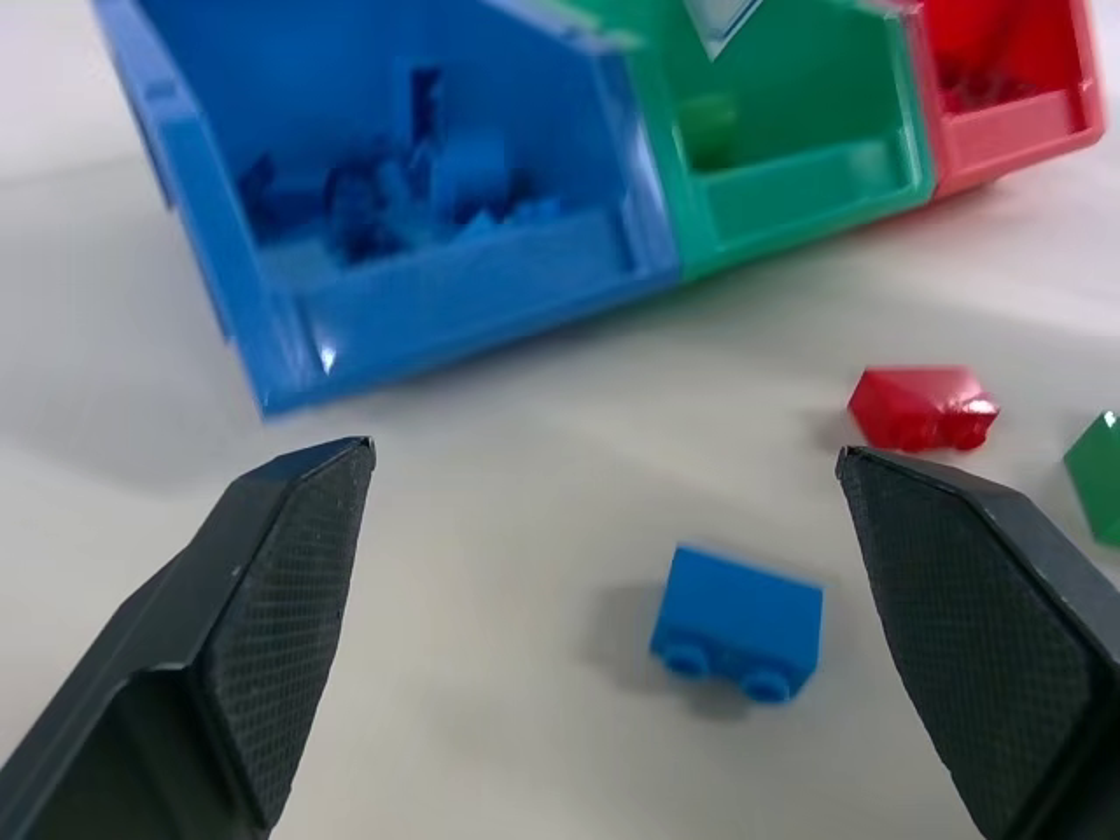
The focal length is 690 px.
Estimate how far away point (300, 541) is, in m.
0.074
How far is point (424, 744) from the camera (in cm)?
12.1
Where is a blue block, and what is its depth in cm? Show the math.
Position in the image: (735, 623)
Edge pixels: (660, 604), (819, 653)
Size in the image = sqrt((819 - 660)^2 + (653 - 604)^2) = 166 px
Actual size ≈ 3.1 cm
Depth = focal length * actual size / size in the image = 690 * 3.1 / 166 = 12.9 cm
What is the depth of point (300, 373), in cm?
16.3
